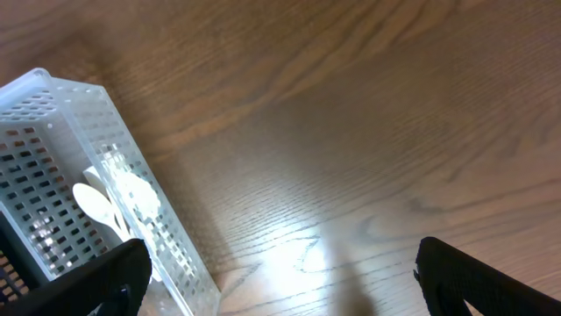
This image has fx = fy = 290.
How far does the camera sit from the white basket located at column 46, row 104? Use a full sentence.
Judging by eye, the white basket located at column 46, row 104 is 32.3 cm from the camera.
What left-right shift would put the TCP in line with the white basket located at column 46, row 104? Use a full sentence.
The left/right displacement of the white basket located at column 46, row 104 relative to the tool tip is 26.8 cm to the left.
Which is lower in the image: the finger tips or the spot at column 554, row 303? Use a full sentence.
The spot at column 554, row 303 is lower in the image.
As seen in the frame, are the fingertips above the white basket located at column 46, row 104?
No.
